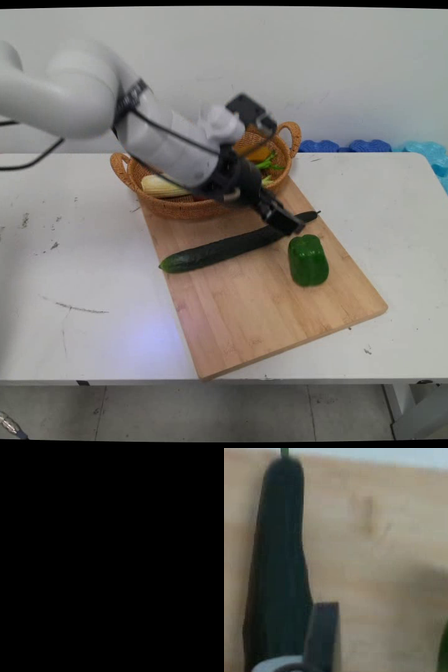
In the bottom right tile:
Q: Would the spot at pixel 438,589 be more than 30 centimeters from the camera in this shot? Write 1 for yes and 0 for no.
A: 1
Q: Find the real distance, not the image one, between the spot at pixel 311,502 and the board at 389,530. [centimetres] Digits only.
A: 4.4
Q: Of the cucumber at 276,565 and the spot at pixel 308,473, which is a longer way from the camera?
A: spot at pixel 308,473
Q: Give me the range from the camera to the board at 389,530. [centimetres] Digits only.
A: 36.8
